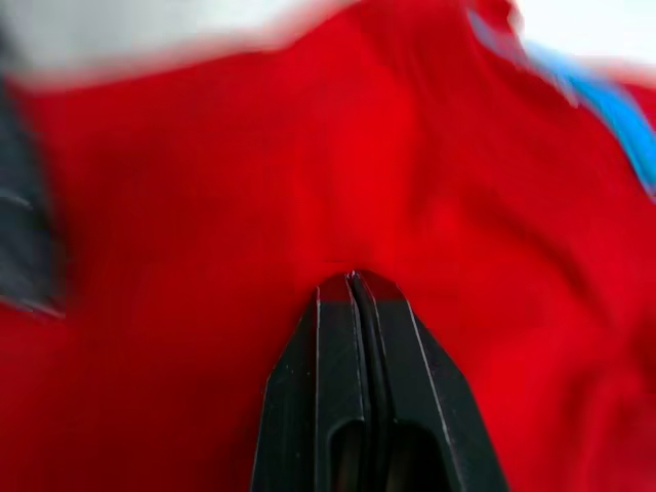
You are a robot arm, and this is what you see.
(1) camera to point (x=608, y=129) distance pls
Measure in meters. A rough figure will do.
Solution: 0.13 m
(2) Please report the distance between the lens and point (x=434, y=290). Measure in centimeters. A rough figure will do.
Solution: 10 cm
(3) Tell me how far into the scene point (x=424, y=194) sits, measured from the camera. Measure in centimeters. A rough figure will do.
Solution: 11 cm
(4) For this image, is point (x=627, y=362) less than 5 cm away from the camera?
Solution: no
